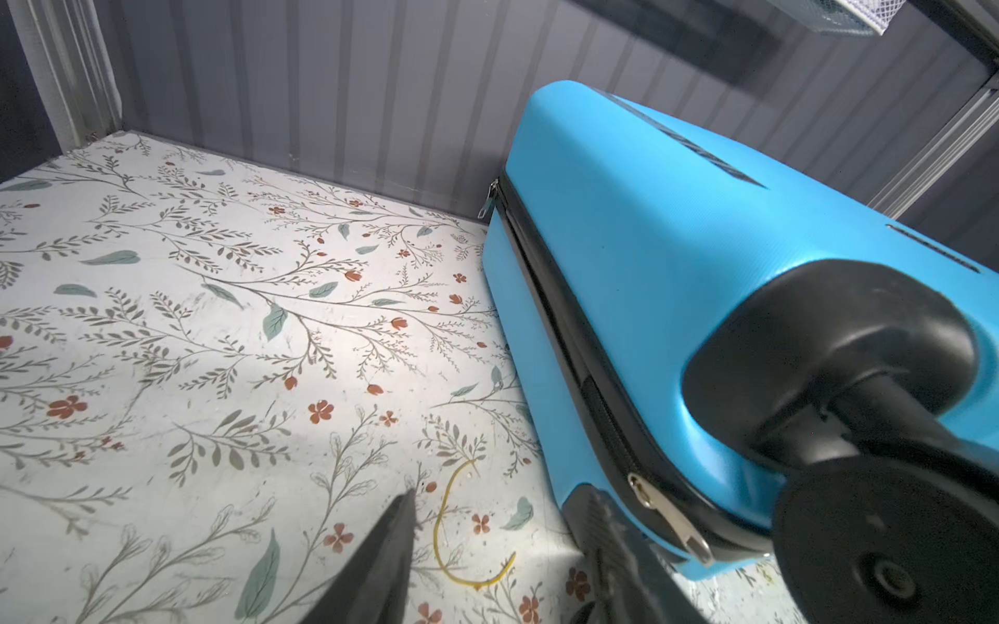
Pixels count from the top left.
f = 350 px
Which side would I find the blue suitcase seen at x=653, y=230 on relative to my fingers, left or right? right
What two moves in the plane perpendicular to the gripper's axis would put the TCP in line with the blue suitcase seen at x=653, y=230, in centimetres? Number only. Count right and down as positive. 7.5, -4.6
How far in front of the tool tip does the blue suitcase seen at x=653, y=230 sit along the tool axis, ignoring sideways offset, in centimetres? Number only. 10.1
